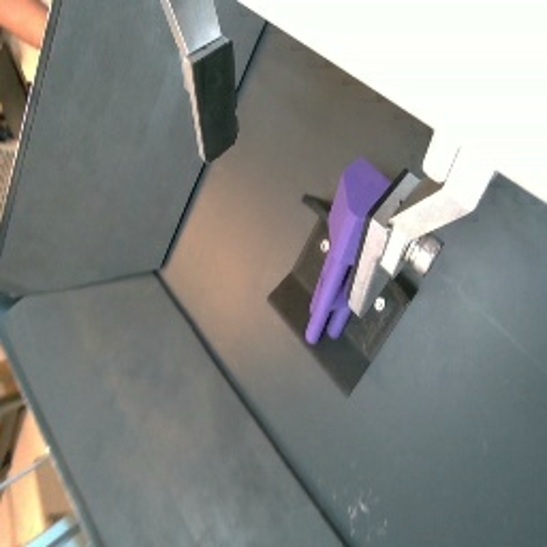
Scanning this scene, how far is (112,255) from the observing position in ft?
1.602

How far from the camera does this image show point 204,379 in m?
0.452

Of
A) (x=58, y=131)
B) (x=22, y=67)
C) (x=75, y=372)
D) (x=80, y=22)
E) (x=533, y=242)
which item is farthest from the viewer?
(x=22, y=67)

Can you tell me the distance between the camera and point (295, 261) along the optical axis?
397 millimetres

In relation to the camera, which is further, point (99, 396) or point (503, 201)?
point (99, 396)

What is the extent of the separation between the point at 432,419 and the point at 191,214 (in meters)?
0.358

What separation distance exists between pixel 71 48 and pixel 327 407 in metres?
0.435

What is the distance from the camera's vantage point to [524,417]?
303 millimetres

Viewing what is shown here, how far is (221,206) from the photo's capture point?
0.452 m

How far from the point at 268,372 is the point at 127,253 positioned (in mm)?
246

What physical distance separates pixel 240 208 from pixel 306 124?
0.116 metres

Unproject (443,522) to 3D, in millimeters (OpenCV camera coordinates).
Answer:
(181, 193, 340)

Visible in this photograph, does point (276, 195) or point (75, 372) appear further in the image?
point (75, 372)

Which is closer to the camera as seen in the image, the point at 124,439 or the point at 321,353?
the point at 321,353

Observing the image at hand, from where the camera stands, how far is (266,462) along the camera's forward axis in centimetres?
41.4

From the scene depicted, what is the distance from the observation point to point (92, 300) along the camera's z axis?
1.615ft

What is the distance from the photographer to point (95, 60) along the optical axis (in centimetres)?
39.1

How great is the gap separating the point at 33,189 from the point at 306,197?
36.9 centimetres

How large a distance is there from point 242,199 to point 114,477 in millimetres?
303

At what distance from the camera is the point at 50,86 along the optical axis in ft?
1.295

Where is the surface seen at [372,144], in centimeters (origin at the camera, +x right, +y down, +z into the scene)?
(11.3, -10.4, 35.5)

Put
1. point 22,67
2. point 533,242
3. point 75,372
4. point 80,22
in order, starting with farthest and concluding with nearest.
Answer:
point 22,67 > point 75,372 > point 80,22 > point 533,242

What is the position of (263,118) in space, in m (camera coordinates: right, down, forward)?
(-0.004, -0.145, 0.415)
